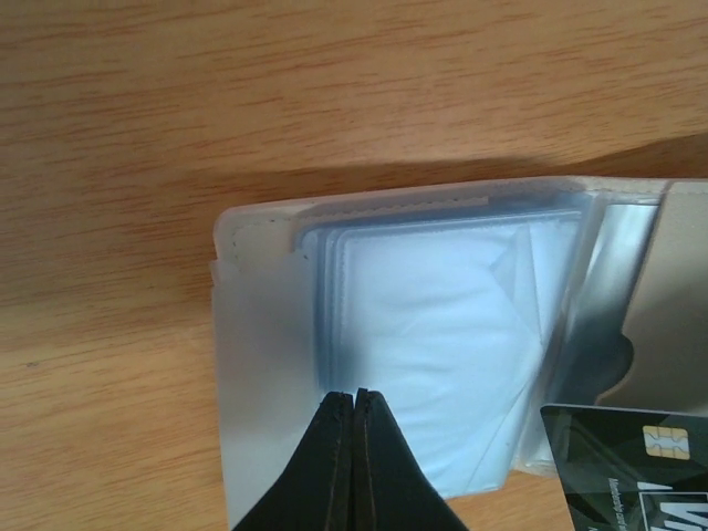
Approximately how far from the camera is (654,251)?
104 millimetres

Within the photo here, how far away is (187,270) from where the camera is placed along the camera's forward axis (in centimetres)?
9.3

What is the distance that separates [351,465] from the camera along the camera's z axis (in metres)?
0.066

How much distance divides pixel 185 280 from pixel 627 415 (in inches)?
4.45

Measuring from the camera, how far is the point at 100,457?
0.114 metres

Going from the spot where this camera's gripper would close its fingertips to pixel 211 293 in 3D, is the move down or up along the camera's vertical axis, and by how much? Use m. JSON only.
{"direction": "up", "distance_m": 0.027}

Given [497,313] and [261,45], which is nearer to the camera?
[261,45]

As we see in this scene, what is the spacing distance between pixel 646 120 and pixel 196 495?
15.7cm

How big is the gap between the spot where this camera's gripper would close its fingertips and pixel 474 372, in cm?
3.4

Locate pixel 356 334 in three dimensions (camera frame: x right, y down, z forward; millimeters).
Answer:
(1, 16, 96)

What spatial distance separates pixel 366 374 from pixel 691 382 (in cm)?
9.4

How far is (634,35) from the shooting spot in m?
0.088

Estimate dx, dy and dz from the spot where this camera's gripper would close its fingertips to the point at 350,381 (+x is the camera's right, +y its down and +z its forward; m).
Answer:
(-0.001, -0.006, 0.006)

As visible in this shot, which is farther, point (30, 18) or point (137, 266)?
point (137, 266)

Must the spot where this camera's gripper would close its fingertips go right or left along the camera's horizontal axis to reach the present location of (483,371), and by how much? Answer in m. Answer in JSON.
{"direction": "right", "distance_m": 0.033}

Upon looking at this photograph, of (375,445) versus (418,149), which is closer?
(375,445)

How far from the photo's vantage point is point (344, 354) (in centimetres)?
9.8

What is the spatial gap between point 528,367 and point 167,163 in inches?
3.88

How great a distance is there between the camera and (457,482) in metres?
0.130

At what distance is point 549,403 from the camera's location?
0.124 meters

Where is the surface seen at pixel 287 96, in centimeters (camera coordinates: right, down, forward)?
(-1.2, -3.1, 8.0)

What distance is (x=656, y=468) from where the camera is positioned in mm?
109

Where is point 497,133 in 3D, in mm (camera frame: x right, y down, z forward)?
(31, -28, 92)

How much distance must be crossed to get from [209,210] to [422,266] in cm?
4.5

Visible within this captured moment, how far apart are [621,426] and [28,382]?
0.145 meters
